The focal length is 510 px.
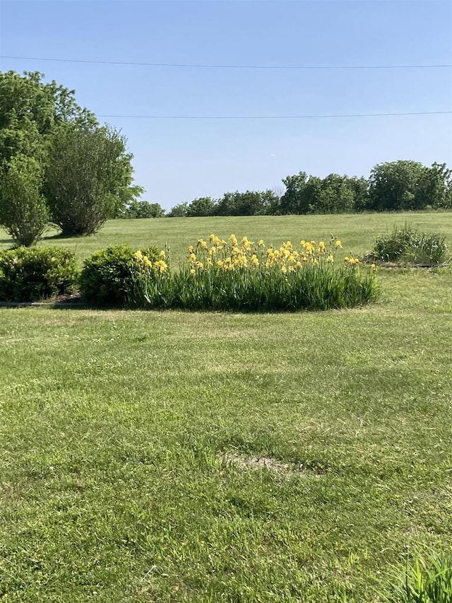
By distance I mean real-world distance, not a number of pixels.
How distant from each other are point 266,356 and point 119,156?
19225 millimetres

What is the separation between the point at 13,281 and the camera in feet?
25.8

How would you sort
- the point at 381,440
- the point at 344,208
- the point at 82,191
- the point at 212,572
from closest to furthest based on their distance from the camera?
1. the point at 212,572
2. the point at 381,440
3. the point at 82,191
4. the point at 344,208

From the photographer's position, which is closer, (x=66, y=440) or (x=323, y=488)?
(x=323, y=488)

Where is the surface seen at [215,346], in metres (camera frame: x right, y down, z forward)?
(-0.11, 0.44, 5.10)

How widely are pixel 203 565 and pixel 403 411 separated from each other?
1.90 meters

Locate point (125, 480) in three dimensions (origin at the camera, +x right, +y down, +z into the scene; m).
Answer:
(-0.52, 0.92, 2.63)

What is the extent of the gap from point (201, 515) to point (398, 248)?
31.8 feet

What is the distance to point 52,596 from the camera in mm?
1907

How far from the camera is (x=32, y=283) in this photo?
25.8ft

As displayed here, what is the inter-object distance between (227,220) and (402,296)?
25270mm

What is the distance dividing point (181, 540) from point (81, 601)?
17.9 inches

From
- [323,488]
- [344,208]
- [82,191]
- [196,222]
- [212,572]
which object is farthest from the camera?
[344,208]

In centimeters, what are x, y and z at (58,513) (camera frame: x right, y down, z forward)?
(-78, 98, 237)

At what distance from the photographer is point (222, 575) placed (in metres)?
1.99

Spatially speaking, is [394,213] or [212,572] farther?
[394,213]

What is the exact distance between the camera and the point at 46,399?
3703 millimetres

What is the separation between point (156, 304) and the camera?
7.20 m

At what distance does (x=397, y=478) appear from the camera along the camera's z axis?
2609 mm

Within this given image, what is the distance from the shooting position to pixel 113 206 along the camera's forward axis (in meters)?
22.4

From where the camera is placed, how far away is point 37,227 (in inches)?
616

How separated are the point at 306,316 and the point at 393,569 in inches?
181

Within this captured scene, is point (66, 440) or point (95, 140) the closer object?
point (66, 440)
